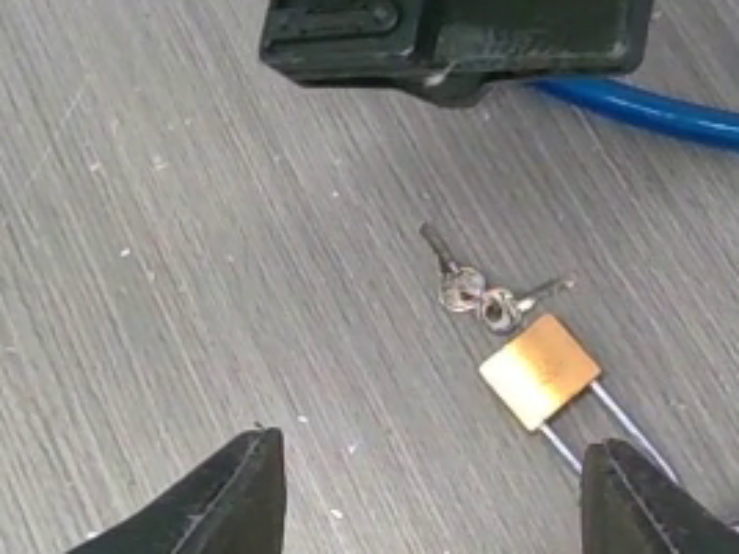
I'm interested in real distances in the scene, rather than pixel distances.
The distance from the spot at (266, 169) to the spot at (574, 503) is 15.3 cm.
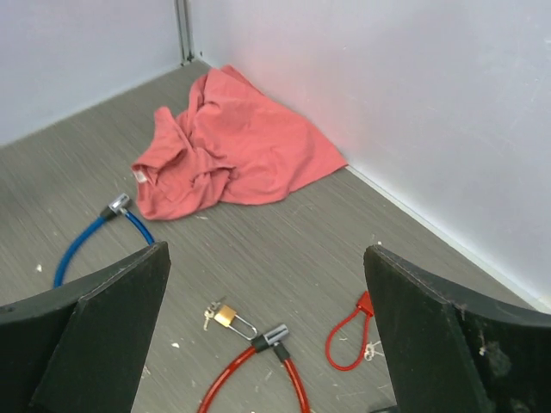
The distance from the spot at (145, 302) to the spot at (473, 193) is 65.3 cm.
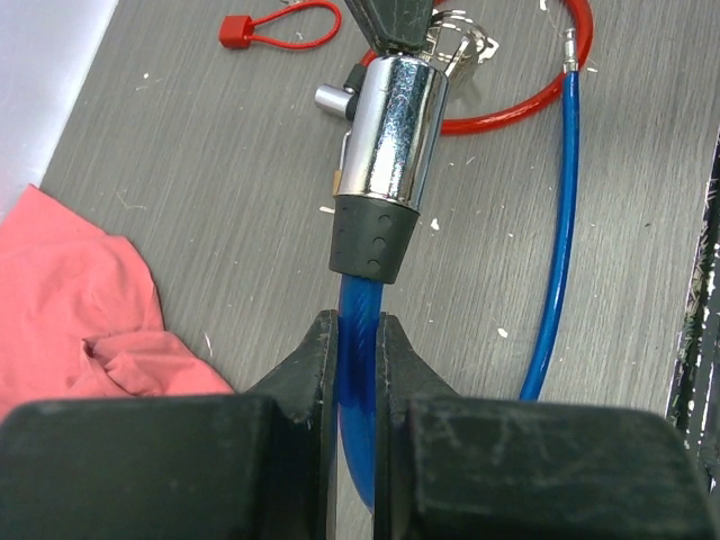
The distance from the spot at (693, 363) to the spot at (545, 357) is 9.7 cm.
